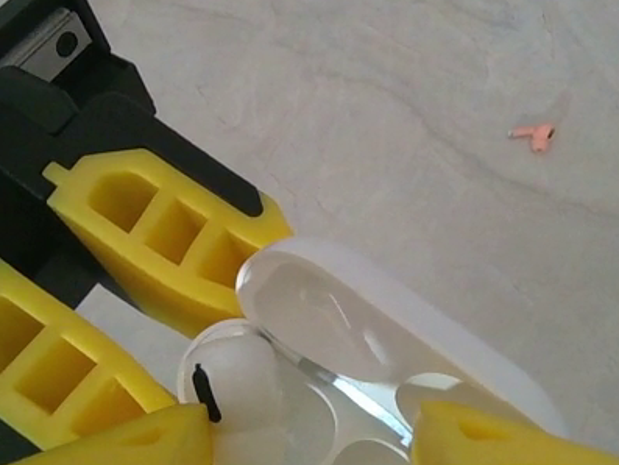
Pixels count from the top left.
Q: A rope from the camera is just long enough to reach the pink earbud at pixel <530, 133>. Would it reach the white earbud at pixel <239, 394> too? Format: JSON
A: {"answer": "yes"}
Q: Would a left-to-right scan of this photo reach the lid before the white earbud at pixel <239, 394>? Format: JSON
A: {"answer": "no"}
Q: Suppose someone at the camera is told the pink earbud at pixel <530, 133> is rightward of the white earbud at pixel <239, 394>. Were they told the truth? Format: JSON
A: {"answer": "yes"}
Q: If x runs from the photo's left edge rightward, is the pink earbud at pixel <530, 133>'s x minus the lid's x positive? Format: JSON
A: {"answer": "yes"}
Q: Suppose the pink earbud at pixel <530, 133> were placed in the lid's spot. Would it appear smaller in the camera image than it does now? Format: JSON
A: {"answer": "no"}
